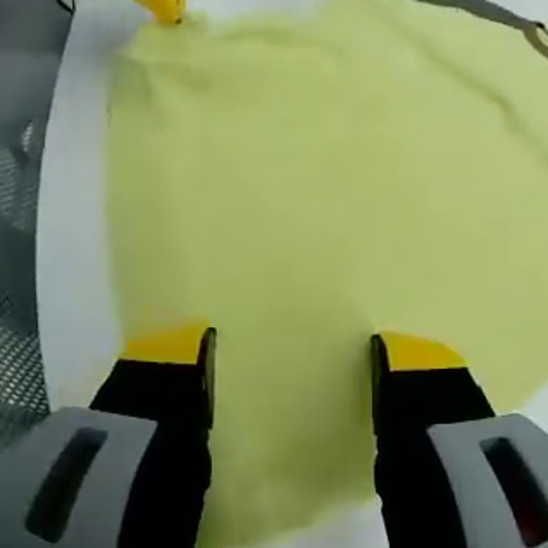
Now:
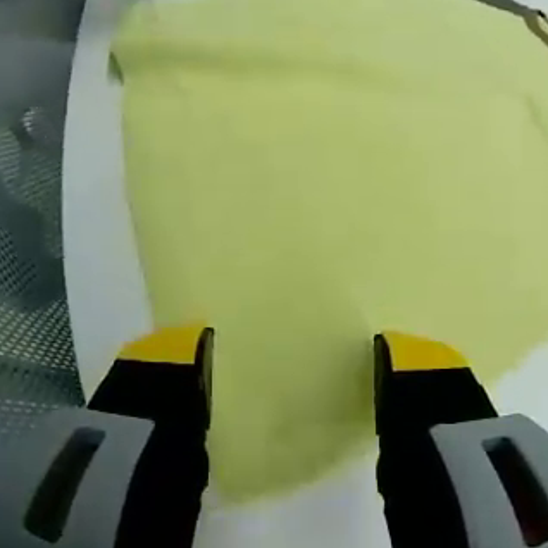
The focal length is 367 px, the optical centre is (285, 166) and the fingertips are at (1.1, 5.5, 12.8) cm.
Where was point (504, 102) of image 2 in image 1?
[506, 118]
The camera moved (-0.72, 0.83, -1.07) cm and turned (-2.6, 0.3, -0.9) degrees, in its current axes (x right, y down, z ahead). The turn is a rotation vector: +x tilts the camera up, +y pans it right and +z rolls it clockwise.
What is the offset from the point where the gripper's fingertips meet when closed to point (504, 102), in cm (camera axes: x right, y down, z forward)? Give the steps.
In image 1: (506, 118)
Lens distortion: too large to triangulate
Depth by eye ≈ 21.5 cm
Right of the camera ≈ 14.9 cm
Down from the camera ≈ -4.4 cm
From the fingertips = (right, down, depth) − fingertips = (14.9, -4.4, 21.5) − (1.1, 5.5, 12.8) = (13.8, -9.9, 8.7) cm
Would the fingertips close on that exact spot? no
